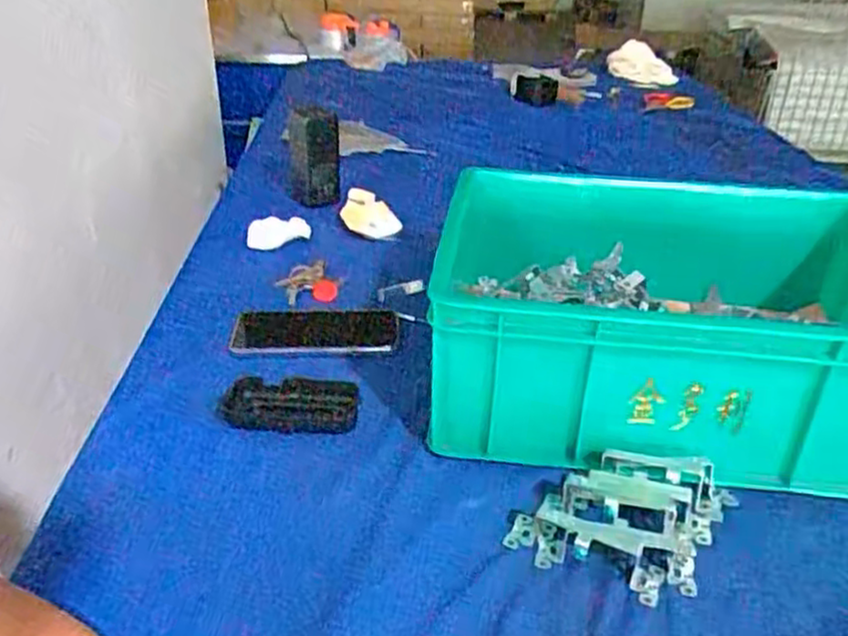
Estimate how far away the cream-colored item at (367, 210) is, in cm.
95.1
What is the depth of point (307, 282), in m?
0.81
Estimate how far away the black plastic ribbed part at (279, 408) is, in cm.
63.2
